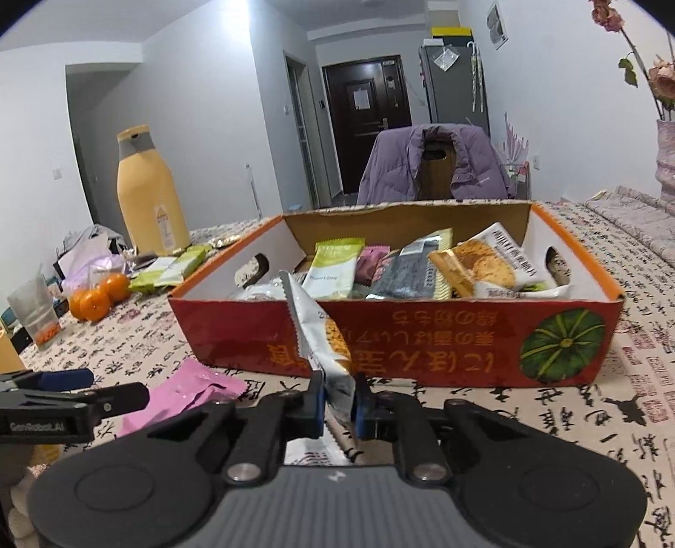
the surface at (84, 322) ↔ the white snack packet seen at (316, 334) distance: 49.7cm
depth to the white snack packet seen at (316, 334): 12.4cm
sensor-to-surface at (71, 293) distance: 42.2cm
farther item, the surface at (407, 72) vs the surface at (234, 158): the surface at (407, 72)
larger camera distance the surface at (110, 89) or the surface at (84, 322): the surface at (110, 89)
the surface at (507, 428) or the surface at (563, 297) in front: the surface at (507, 428)
